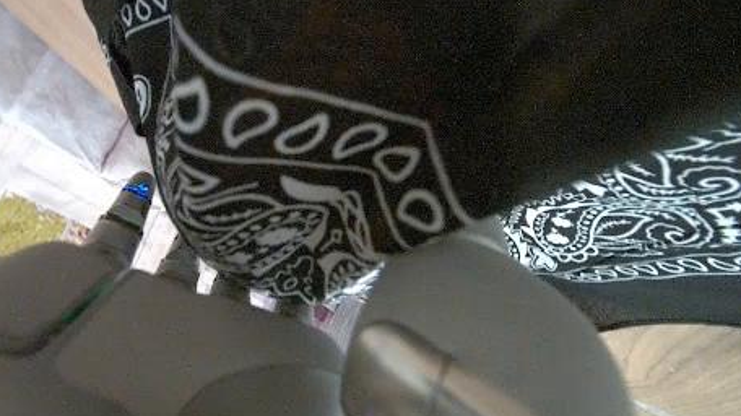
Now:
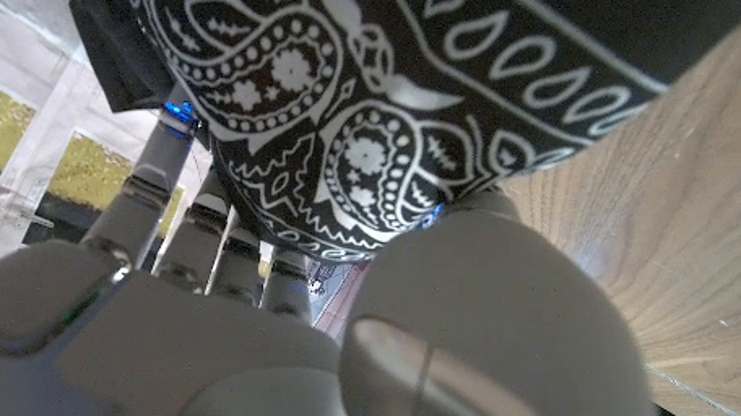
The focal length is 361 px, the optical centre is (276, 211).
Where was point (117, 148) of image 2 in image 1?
[51, 205]
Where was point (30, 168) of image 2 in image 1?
out of view
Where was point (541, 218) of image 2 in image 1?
hidden
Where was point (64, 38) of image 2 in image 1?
out of view
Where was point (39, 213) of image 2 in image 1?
out of view
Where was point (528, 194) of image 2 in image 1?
hidden
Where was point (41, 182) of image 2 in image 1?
out of view
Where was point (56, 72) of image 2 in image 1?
out of view
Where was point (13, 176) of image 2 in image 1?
out of view
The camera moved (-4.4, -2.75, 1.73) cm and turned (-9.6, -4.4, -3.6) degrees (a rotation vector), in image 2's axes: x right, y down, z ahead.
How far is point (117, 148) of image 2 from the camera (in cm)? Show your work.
Same point in image 1: (51, 205)
Lens distortion: small
With the camera's turn undone = (51, 205) rotated by (9.6, 4.4, 3.6) degrees = (87, 132)
Disparity in x = 87 - 117 = -30 px
Pixels from centre = 87 - 276 = -189 px
Depth = (focal length * move right - pixels from centre * move ahead) / disparity = (361 * (-4.4) - (-189) * 1.73) / (-30) = (-1588.4 - (-326.97)) / (-30) = -1261.43 / (-30) = 42.0 cm
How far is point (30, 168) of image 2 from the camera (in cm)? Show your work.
Same point in image 1: out of view, so can't triangulate
Depth ~ 37.2 cm
